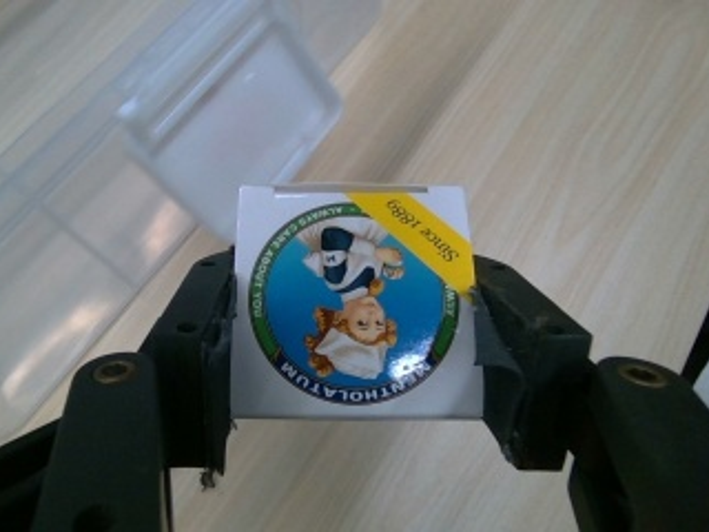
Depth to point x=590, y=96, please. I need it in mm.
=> 260 millimeters
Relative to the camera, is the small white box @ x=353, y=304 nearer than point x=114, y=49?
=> yes
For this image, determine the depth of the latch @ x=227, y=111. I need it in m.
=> 0.15 meters
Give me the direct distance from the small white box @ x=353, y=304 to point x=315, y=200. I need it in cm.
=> 2 centimeters
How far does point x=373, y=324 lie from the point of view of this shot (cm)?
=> 8 centimeters
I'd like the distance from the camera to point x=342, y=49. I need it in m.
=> 0.26 meters
